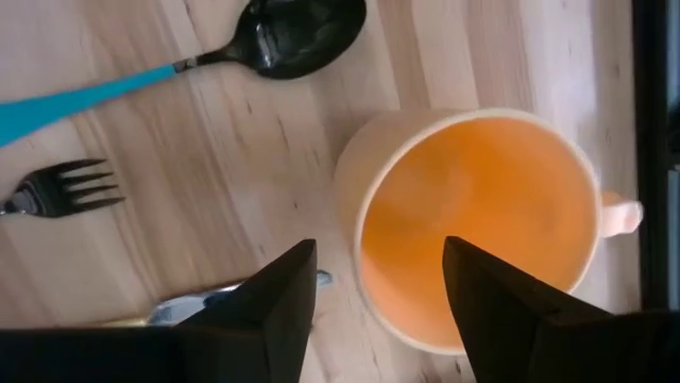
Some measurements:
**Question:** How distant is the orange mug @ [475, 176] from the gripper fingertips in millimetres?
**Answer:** about 103 millimeters

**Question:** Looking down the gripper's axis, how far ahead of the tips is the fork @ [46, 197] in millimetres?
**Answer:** about 63 millimeters

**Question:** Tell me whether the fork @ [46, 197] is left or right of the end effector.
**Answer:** left

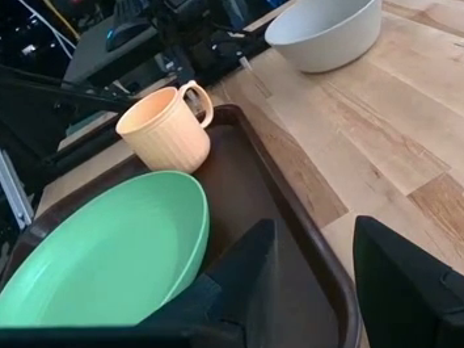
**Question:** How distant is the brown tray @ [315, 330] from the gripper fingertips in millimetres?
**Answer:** about 207 millimeters

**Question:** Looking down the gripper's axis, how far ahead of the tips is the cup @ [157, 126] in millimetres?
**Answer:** about 365 millimeters

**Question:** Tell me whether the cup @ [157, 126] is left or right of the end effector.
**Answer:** left

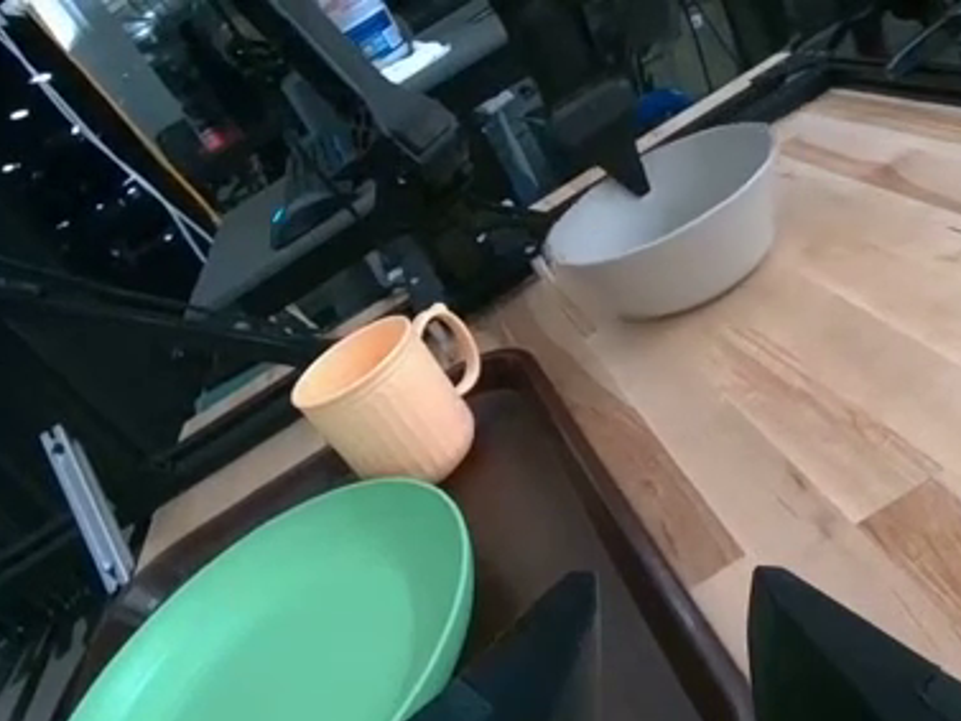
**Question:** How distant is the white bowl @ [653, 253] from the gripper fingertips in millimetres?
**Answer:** about 448 millimeters

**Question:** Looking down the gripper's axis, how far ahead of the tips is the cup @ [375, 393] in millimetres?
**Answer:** about 367 millimeters

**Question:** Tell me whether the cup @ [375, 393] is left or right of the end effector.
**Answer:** left

